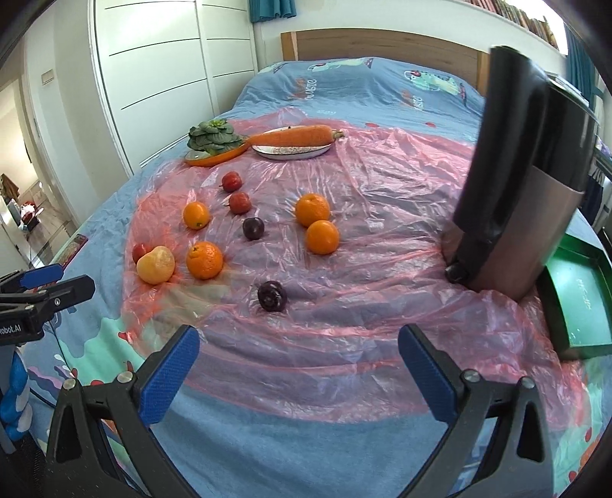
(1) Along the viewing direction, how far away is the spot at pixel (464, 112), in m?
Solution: 0.813
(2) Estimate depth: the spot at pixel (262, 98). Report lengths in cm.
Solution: 101.0
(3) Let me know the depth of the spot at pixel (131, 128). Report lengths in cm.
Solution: 75.1
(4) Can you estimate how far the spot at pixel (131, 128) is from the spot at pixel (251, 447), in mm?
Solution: 1205
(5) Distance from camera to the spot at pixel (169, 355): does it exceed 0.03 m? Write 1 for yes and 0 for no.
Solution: 1
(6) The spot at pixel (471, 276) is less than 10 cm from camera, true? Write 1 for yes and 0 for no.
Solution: 0
